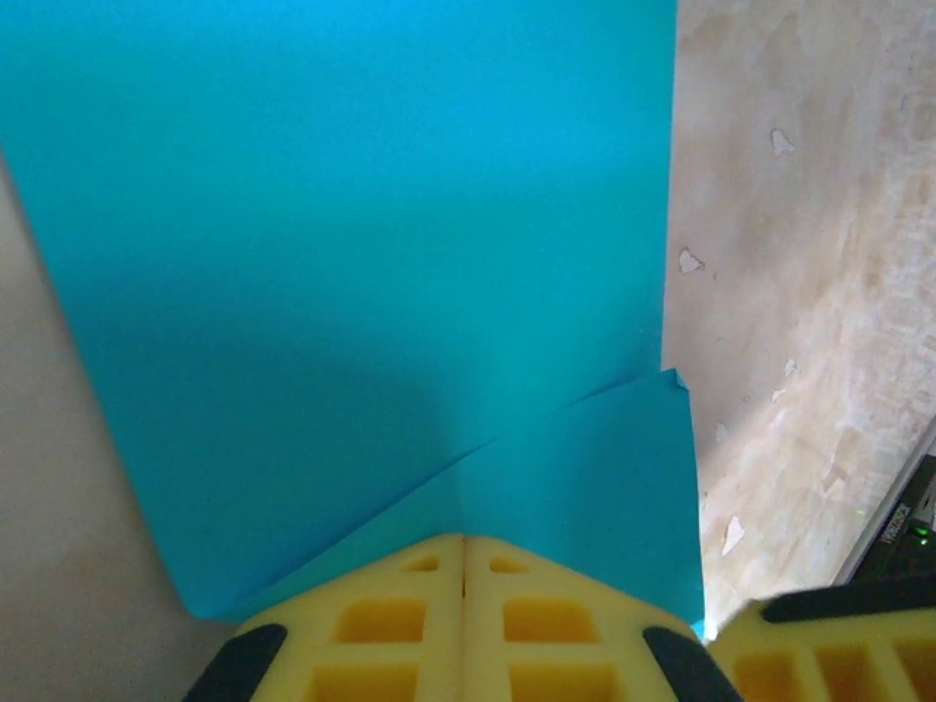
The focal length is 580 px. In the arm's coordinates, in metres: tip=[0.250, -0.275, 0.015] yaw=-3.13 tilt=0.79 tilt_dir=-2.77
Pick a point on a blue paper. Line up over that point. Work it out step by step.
Blue paper: at (353, 234)
Going straight down, the gripper lands at: (455, 561)
Error right in the picture ≈ -0.018 m
Error up in the picture ≈ 0.052 m
Picture right, in the arm's axes = (cos(yaw), sin(yaw)) = (cos(-3.13), sin(-3.13)) = (-1.000, -0.012)
Picture up, in the arm's axes = (-sin(yaw), cos(yaw)) = (0.012, -1.000)
Move = error right × picture right + error up × picture up = -0.018 × (-1.000, -0.012) + 0.052 × (0.012, -1.000) = (0.019, -0.052) m
Target = tip + move = (0.250, -0.275) + (0.019, -0.052) = (0.269, -0.327) m
Distance to move = √(0.019² + (-0.052)²) = 0.055 m
Already lined up (within 0.02 m)? 0.055 ≥ 0.02, so no
